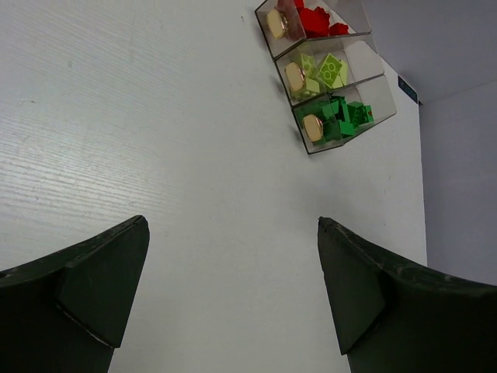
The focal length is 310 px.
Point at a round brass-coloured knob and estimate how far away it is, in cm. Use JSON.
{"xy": [313, 124], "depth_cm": 44.5}
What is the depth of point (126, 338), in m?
0.28
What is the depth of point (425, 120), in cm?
84.4
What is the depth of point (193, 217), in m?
0.35
